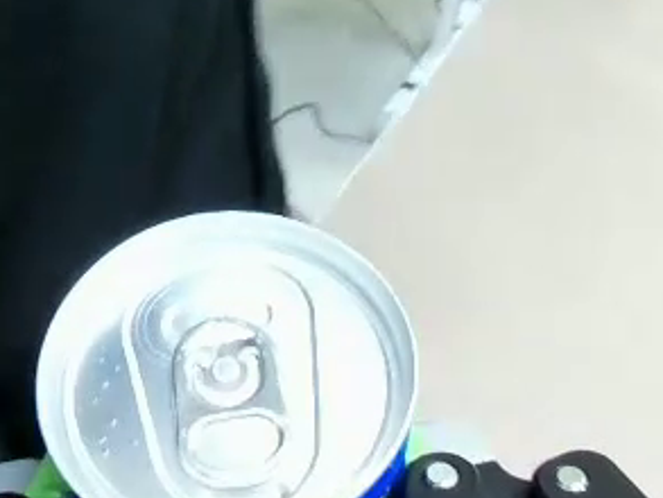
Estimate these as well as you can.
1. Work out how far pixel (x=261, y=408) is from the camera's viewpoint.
In this image, the depth of pixel (x=261, y=408) is roughly 10.5 centimeters.
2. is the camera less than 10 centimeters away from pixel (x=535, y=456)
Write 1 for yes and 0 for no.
0
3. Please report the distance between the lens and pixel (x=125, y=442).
Along the camera's viewing axis, pixel (x=125, y=442) is 10.2 centimeters out.
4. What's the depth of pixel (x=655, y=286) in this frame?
The distance between the lens and pixel (x=655, y=286) is 31.2 centimeters.
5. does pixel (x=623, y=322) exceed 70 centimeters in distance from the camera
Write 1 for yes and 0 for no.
0
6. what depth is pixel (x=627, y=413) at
In camera coordinates, pixel (x=627, y=413) has a depth of 27.9 centimeters.
